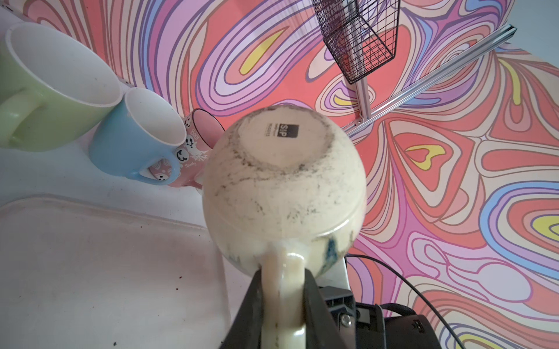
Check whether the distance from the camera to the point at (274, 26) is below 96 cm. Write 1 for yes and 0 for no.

1

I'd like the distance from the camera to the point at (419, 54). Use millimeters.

634

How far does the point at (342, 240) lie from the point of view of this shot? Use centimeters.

9.0

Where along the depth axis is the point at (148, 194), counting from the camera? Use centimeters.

30.7

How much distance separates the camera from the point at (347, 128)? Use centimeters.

79.7

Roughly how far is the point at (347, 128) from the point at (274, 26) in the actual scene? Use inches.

18.9

